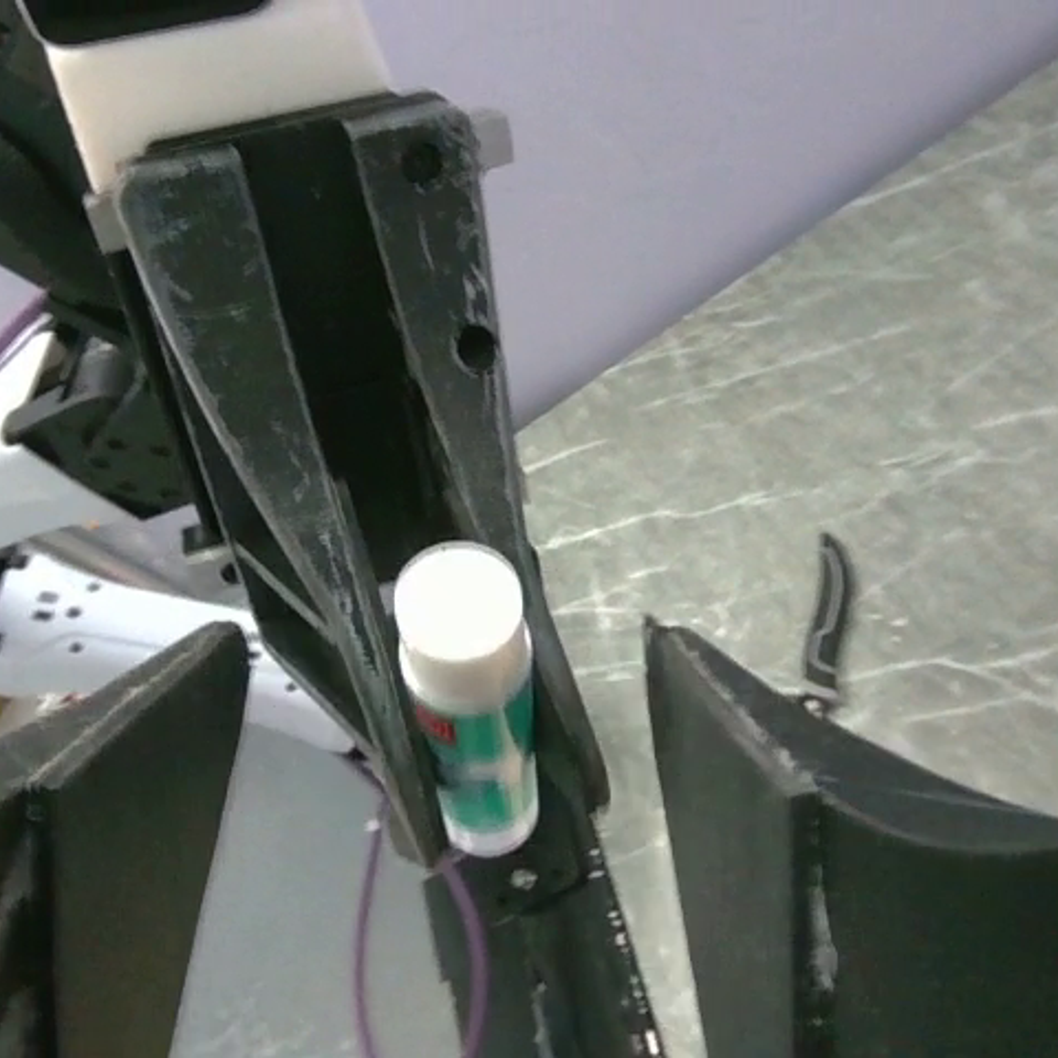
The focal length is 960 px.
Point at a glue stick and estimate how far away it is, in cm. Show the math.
Position in the image: (466, 651)
Edge pixels: (415, 706), (531, 692)
Apparent size = √((531 - 415)² + (706 - 692)²) = 117 px
Actual size ≈ 1.7 cm
Depth = focal length · actual size / apparent size = 960 · 1.7 / 117 = 13.9 cm
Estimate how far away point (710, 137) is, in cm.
66.4
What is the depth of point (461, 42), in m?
0.591
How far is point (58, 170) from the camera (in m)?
0.227
